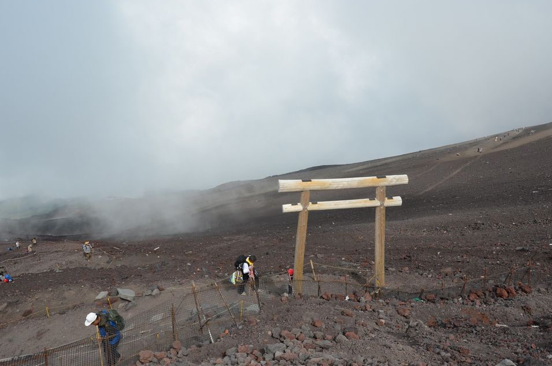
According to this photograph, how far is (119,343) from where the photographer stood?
8.07m

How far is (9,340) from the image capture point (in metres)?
11.2

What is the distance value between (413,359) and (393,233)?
15715 millimetres

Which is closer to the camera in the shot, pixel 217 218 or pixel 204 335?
pixel 204 335

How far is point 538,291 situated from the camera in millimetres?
9549

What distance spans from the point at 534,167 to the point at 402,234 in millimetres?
21635

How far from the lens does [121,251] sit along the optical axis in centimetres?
2403

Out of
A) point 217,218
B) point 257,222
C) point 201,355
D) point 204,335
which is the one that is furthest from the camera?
point 217,218

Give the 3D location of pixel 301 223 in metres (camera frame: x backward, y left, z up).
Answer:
(-10.01, -0.71, -1.14)

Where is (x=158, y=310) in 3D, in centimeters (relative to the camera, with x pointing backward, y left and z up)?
(-1107, 365, -393)

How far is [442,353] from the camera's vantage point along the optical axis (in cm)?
565

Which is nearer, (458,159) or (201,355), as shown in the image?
(201,355)

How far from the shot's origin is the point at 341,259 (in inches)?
605

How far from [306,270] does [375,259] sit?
3494mm

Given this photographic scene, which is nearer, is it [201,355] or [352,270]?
[201,355]

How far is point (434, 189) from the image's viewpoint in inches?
1371

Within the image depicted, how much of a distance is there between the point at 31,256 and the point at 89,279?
11940 mm

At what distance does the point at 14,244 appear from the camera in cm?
3568

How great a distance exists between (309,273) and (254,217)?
89.4 ft

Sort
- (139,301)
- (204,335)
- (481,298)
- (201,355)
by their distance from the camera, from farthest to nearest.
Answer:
(139,301) → (481,298) → (204,335) → (201,355)

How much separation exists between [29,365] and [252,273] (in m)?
5.85

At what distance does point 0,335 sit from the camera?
1157cm

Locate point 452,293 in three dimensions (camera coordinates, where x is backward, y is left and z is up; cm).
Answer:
(-1009, -499, -313)
